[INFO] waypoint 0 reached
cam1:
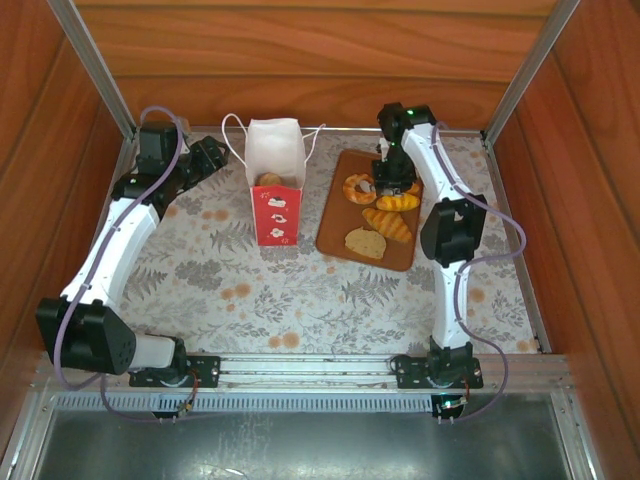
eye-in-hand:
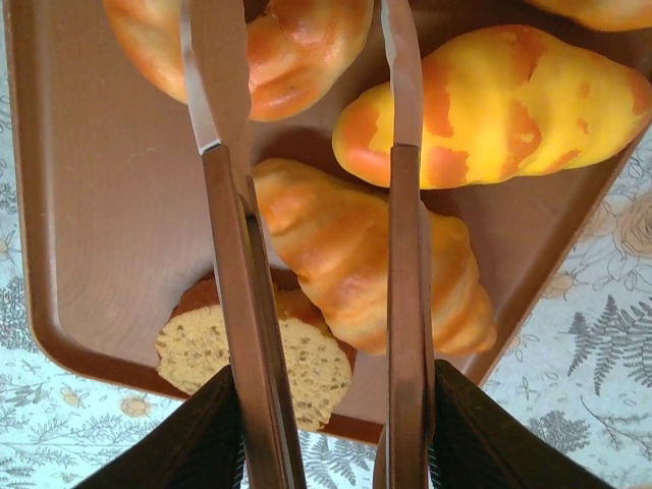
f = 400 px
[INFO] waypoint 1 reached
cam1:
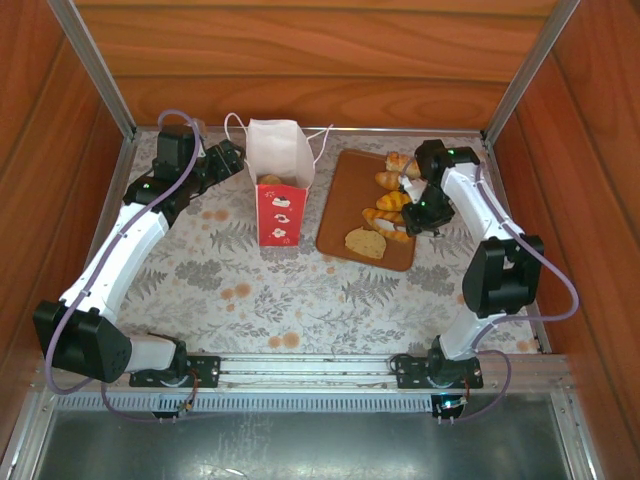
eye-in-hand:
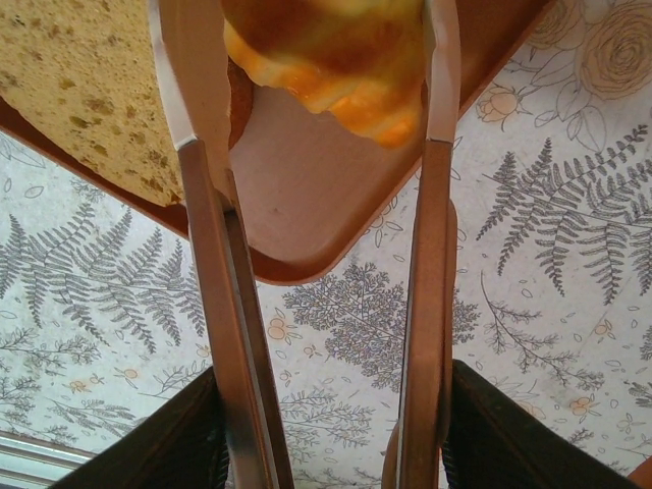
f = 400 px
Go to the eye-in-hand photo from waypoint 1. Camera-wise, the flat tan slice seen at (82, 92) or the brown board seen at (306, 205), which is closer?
flat tan slice
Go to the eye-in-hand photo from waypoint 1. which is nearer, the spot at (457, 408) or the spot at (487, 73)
spot at (457, 408)
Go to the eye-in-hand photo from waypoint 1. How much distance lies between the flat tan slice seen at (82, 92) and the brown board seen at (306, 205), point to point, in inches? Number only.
4.3
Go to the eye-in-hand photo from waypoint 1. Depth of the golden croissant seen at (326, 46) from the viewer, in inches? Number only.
5.3
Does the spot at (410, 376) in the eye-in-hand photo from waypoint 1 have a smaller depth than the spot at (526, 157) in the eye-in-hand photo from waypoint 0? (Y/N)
Y
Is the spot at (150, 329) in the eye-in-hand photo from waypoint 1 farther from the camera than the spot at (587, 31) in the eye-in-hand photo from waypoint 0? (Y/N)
Y
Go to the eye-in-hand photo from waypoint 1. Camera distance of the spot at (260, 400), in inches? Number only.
3.3
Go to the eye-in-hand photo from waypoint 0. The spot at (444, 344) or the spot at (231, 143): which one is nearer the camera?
spot at (231, 143)
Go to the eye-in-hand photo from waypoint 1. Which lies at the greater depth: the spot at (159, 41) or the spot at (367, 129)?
spot at (367, 129)
